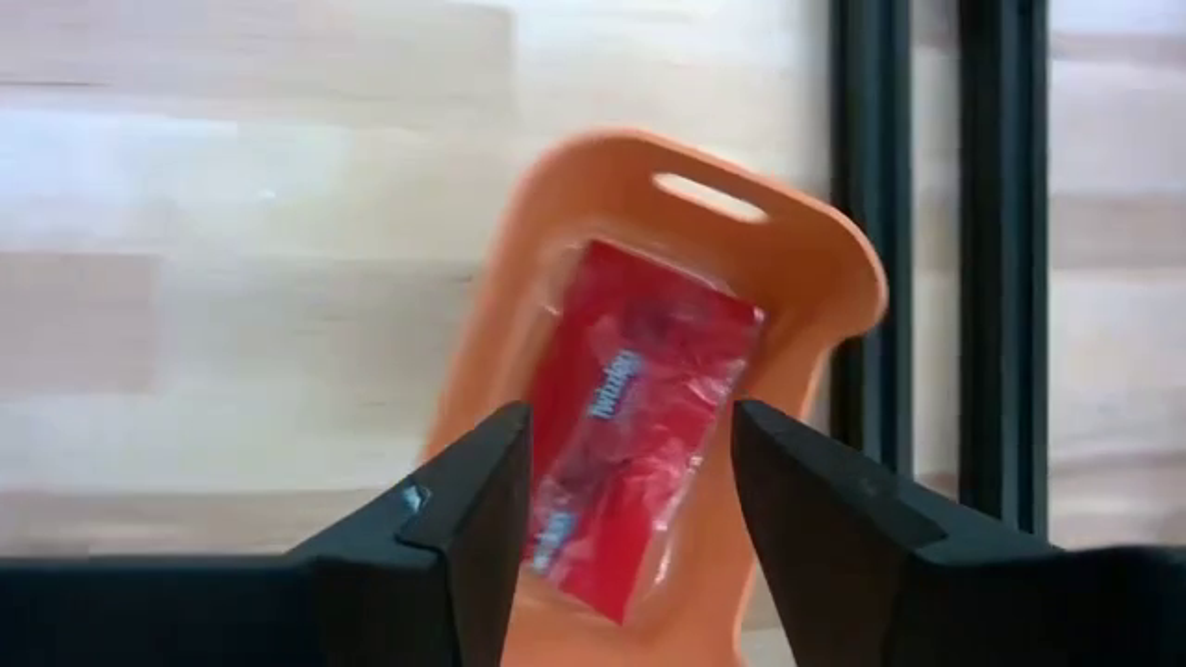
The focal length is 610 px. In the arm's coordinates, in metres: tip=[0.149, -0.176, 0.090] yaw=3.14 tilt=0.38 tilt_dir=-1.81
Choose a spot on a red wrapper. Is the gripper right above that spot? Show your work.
Red wrapper: pixel (653, 341)
Going straight down, the gripper lands at: (601, 393)
Offset right in the image: about 0.017 m
Offset up in the image: about 0.016 m
Image right, in the arm's axes = (cos(yaw), sin(yaw)) = (cos(3.14), sin(3.14)) = (-1.000, 0.002)
Image up, in the arm's axes = (-sin(yaw), cos(yaw)) = (-0.002, -1.000)
Move = offset right * image right + offset up * image up = 0.017 * (-1.000, 0.002) + 0.016 * (-0.002, -1.000) = (-0.017, -0.016) m
New position = tip + move = (0.149, -0.176) + (-0.017, -0.016) = (0.132, -0.192) m
Distance to move = sqrt((-0.017)^2 + (-0.016)^2) = 0.023 m
Lined up (within 0.02 m)? 0.023 >= 0.02, so no
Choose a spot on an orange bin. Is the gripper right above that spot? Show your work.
Orange bin: pixel (792, 260)
Going straight down, the gripper lands at: (601, 393)
Offset right in the image: about 0.057 m
Offset up in the image: about 0.040 m
Image right, in the arm's axes = (cos(yaw), sin(yaw)) = (cos(3.14), sin(3.14)) = (-1.000, 0.002)
Image up, in the arm's axes = (-sin(yaw), cos(yaw)) = (-0.002, -1.000)
Move = offset right * image right + offset up * image up = 0.057 * (-1.000, 0.002) + 0.040 * (-0.002, -1.000) = (-0.057, -0.040) m
New position = tip + move = (0.149, -0.176) + (-0.057, -0.040) = (0.092, -0.216) m
Distance to move = sqrt((-0.057)^2 + (-0.040)^2) = 0.070 m
Lined up (within 0.02 m)? 0.070 >= 0.02, so no
